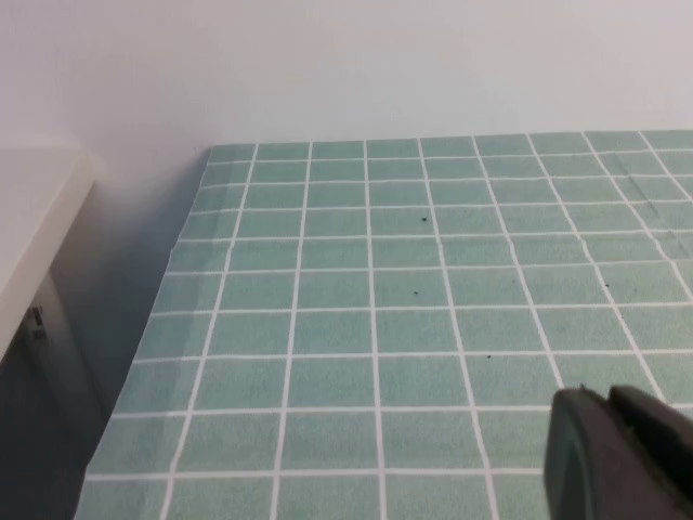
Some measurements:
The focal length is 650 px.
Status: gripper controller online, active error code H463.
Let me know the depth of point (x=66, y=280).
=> 61.8 centimeters
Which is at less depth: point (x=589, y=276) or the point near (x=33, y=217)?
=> Point (x=589, y=276)
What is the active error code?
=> H463
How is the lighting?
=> The lighting is soft and fairly even, with the left side in shadow.
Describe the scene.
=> A green surface marked with a grid of white lines lies in front of a plain pale wall, with a few tiny dark specks on it. A pale, flat-topped structure stands at the left edge. Part of a dark gripper shows in the lower right corner.
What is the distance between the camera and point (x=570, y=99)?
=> 53.6 centimeters
